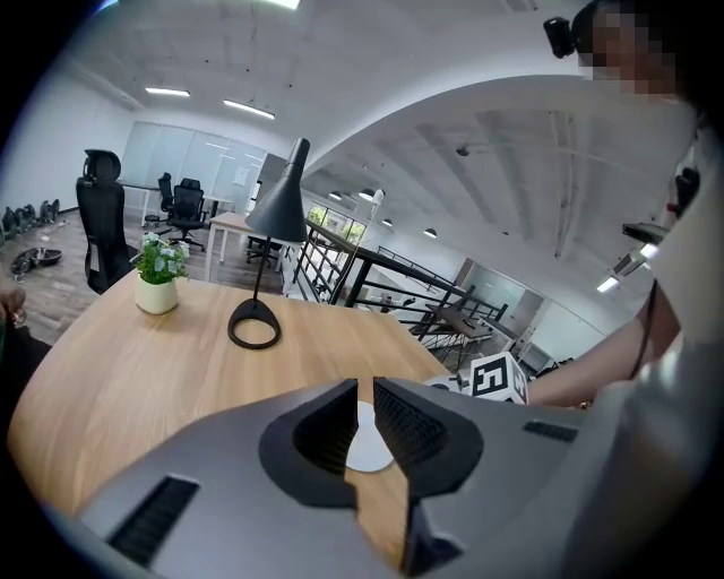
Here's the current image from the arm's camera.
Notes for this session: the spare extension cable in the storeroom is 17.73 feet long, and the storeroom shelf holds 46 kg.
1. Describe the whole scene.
A gripper with dark jaws is held over a light wooden table that has a lamp and a potted plant on it. Behind the table is an open office with black chairs, desks and a dark railing. Part of a person can be seen on the right.
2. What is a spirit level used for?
Checking whether a surface is level
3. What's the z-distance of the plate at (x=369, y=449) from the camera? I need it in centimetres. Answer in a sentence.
The plate at (x=369, y=449) sits 25.6 centimeters from the camera.
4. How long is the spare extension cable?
The spare extension cable is 17.73 feet long.
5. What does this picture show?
It shows a wooden table with a black desk lamp and a small potted plant in an office, seen from just behind a gripper's jaws.
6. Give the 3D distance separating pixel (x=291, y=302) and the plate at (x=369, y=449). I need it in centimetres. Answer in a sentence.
The vector from pixel (x=291, y=302) to the plate at (x=369, y=449) has a length of 54.7 centimeters.
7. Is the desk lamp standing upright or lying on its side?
Standing upright
